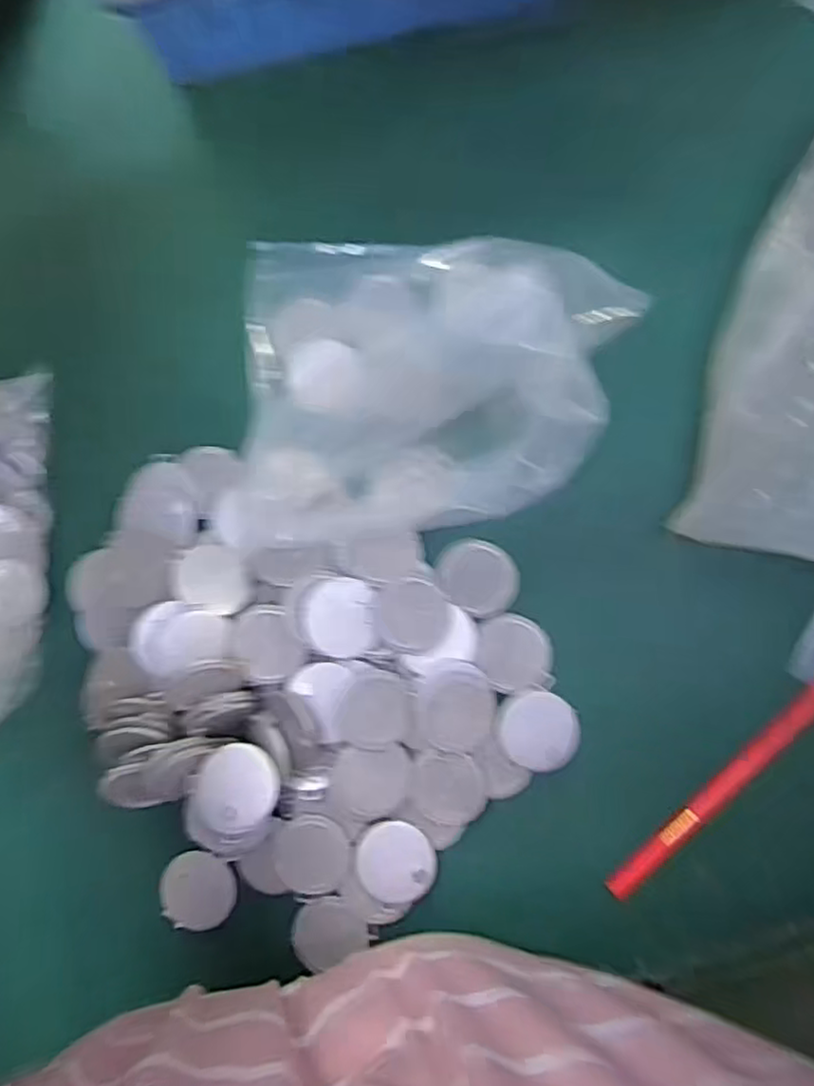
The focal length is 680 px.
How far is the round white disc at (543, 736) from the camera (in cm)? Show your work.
Endpoints: (539, 689), (539, 773)
Actual size ~ 4.4 cm
Apparent size = 773 - 689 = 84 px
Distance from the camera = focal length * actual size / apparent size = 680 * 4.4 / 84 = 35.6 cm
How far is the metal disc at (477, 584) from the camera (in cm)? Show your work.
Endpoints: (435, 578), (519, 578)
Actual size ~ 4.5 cm
Apparent size = 519 - 435 = 84 px
Distance from the camera = focal length * actual size / apparent size = 680 * 4.5 / 84 = 36.4 cm
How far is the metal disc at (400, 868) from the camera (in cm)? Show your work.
Endpoints: (396, 820), (395, 906)
Actual size ~ 4.5 cm
Apparent size = sqrt((396 - 395)**2 + (906 - 820)**2) = 86 px
Distance from the camera = focal length * actual size / apparent size = 680 * 4.5 / 86 = 35.6 cm
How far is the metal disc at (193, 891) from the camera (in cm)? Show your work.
Endpoints: (198, 850), (198, 932)
Actual size ~ 4.5 cm
Apparent size = 932 - 850 = 82 px
Distance from the camera = focal length * actual size / apparent size = 680 * 4.5 / 82 = 37.3 cm
